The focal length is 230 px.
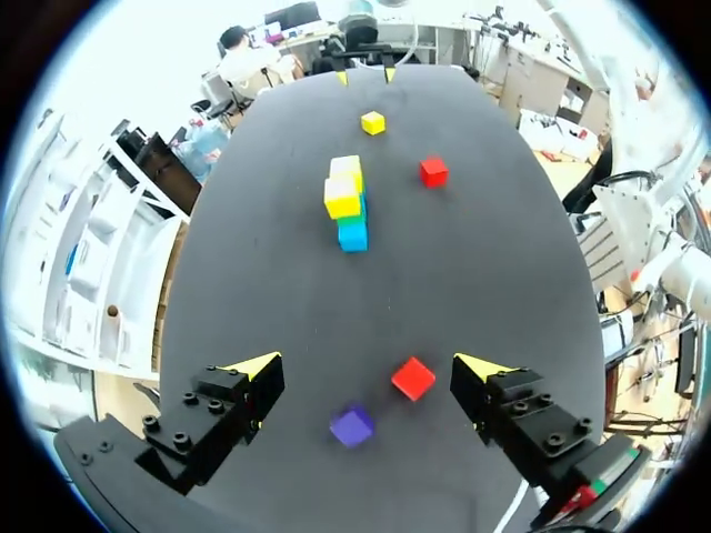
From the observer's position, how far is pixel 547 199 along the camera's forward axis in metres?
0.286

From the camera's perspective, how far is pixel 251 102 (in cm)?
154.4

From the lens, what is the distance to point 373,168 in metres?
0.341

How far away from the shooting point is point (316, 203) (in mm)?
326

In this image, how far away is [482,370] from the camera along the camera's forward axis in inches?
3.31

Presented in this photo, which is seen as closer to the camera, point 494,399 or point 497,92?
point 494,399

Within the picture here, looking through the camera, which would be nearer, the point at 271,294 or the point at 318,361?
the point at 318,361

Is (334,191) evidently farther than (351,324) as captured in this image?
No

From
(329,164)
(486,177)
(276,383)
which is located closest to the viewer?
(276,383)

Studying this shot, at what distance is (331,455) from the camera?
0.197 m

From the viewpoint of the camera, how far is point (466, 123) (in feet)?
1.223

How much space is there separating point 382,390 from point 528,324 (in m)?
0.185

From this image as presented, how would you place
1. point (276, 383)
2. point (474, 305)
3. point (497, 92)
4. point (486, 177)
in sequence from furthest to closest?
point (497, 92) > point (486, 177) > point (474, 305) > point (276, 383)

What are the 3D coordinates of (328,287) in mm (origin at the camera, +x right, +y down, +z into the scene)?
(-45, 18, 274)

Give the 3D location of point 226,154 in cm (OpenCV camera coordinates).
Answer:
(-33.0, -27.5, 42.8)

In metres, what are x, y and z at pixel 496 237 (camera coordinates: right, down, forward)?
(0.171, -0.046, 0.273)

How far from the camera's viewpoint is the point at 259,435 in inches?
8.27

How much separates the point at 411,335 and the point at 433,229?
5.38 inches

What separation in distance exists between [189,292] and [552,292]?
1.735 feet

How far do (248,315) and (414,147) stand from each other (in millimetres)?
367

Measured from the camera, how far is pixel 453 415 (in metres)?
0.200

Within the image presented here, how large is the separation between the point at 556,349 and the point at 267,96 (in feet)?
3.029

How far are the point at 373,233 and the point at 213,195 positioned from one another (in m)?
0.336
